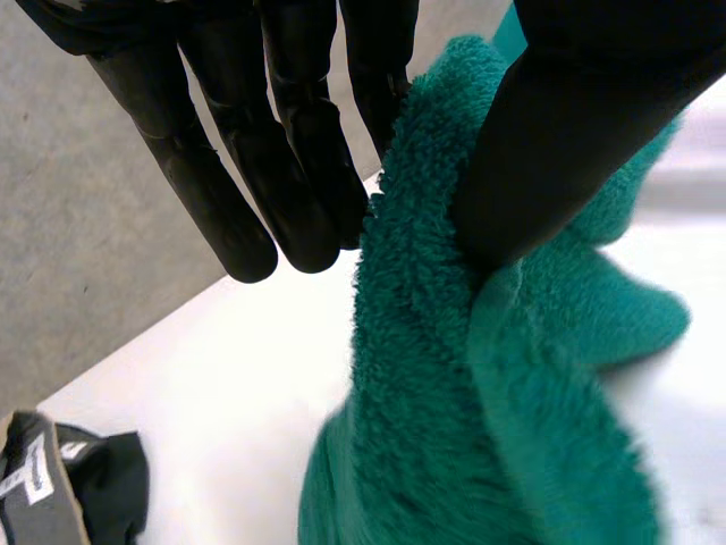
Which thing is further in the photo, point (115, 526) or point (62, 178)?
point (62, 178)

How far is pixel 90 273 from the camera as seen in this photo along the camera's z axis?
613mm

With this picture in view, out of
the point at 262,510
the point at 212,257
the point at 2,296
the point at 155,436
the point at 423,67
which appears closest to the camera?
the point at 262,510

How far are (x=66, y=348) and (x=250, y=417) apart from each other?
1.211 feet

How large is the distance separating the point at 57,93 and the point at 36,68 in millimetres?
31

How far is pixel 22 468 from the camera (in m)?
0.358

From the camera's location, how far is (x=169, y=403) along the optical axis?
48.4 cm

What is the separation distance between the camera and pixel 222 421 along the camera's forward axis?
0.422 metres

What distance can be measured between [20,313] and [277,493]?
468 millimetres

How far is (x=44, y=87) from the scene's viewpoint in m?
0.540

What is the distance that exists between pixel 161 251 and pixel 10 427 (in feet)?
1.090

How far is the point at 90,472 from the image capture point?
0.388 metres

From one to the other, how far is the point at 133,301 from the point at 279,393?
356mm

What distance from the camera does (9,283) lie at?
1.842 ft

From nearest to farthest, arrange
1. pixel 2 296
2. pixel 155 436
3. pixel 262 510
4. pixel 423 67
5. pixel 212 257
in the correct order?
1. pixel 262 510
2. pixel 155 436
3. pixel 2 296
4. pixel 212 257
5. pixel 423 67

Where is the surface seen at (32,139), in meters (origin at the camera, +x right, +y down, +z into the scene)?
(-0.409, -0.169, 0.544)

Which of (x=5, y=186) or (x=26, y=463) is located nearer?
(x=26, y=463)

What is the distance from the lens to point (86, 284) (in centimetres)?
61.3

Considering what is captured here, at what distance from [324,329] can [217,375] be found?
0.132m

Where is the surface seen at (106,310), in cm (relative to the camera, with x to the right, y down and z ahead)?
(-37.0, 4.9, 63.5)

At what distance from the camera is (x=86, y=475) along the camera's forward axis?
0.384 metres

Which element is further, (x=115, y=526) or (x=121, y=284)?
(x=121, y=284)

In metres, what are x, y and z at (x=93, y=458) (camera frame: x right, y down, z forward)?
(-0.239, 0.161, 0.389)
